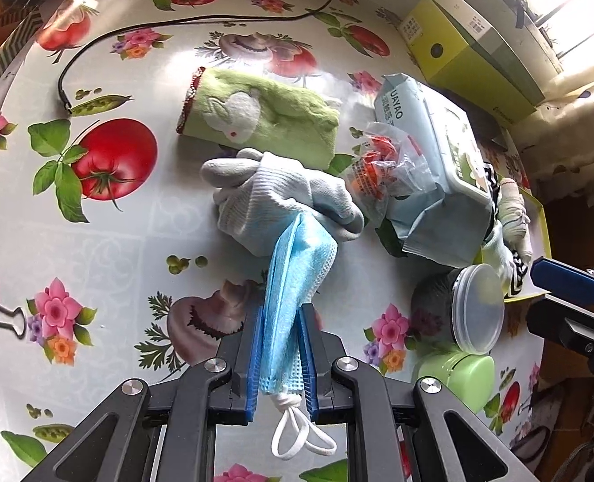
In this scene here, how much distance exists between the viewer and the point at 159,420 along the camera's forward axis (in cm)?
6.0

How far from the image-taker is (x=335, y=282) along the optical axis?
0.194 meters

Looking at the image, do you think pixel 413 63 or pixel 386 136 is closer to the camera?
pixel 386 136

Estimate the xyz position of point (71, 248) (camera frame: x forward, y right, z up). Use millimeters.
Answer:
(134, -147, -5)

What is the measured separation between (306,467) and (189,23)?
0.423 metres

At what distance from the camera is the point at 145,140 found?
0.166 metres

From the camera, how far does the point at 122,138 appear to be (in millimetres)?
159

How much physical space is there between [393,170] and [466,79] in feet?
0.956

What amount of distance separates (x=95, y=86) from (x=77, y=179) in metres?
0.091

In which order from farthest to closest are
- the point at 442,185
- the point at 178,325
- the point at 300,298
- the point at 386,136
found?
1. the point at 386,136
2. the point at 442,185
3. the point at 178,325
4. the point at 300,298

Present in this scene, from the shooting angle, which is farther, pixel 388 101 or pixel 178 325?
pixel 388 101

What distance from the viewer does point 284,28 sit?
0.243m

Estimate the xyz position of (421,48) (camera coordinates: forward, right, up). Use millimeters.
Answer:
(314, 200, 298)

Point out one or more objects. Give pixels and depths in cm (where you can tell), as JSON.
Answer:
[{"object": "rolled green towel", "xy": [262, 117], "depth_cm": 17.0}, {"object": "folded blue face mask", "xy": [295, 274], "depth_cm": 12.1}, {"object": "binder clip", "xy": [0, 318]}]

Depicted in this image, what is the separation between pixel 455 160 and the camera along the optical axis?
178 millimetres

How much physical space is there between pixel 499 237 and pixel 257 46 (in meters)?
0.312

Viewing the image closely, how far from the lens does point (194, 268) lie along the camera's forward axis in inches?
6.39

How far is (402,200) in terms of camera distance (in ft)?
0.658
